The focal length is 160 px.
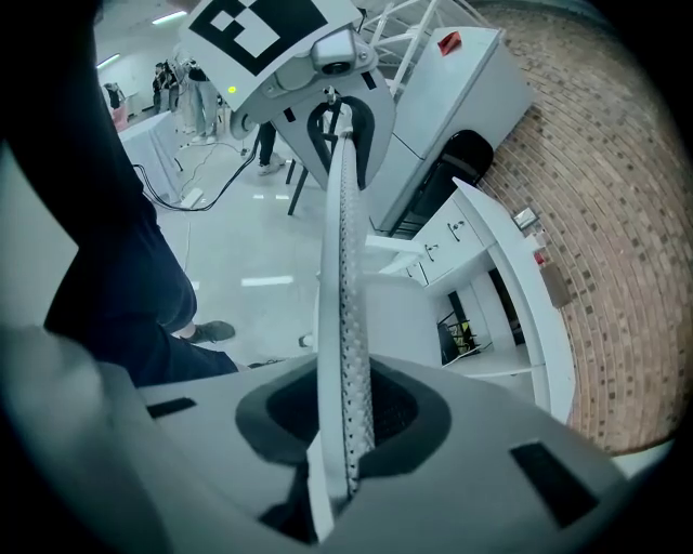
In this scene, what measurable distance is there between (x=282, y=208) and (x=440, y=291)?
130.7 cm

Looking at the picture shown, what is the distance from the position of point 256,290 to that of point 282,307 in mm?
176

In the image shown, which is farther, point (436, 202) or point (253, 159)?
point (253, 159)

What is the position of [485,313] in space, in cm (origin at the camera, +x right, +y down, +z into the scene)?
(91.8, 25.2, 85.3)

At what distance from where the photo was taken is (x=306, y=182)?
1385 millimetres

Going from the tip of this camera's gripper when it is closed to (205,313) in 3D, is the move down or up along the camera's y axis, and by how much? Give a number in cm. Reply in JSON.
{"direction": "down", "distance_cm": 14.9}

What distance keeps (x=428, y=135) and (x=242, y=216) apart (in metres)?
1.276

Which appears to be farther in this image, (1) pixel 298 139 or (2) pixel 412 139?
(2) pixel 412 139

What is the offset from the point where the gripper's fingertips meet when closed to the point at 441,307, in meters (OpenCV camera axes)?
(0.755, 0.204, 1.036)

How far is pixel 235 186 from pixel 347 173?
1530 mm

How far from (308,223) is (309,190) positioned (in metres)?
0.407

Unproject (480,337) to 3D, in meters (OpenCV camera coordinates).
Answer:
(0.957, 0.441, 0.915)

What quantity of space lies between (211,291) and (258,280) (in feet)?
0.888

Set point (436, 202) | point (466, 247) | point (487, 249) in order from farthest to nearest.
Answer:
1. point (436, 202)
2. point (466, 247)
3. point (487, 249)

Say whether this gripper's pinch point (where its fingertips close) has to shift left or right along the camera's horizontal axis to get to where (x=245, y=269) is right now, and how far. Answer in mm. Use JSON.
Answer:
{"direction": "left", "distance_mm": 568}

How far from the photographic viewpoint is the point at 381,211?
3.868 feet

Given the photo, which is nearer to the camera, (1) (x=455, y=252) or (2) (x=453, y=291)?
(1) (x=455, y=252)

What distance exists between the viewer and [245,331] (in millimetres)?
719

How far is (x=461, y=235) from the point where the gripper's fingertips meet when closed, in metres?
0.805

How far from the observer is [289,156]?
153.2 centimetres

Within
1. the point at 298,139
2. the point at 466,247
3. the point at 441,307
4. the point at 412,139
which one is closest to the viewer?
the point at 298,139

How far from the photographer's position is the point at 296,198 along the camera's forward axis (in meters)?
1.030

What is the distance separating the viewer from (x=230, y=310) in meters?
0.740

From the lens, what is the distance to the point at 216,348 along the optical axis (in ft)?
2.082

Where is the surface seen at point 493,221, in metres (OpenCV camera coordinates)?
(0.635, -0.229, 0.536)

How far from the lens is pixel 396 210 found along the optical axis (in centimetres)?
110.9

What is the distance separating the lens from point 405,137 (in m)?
0.808
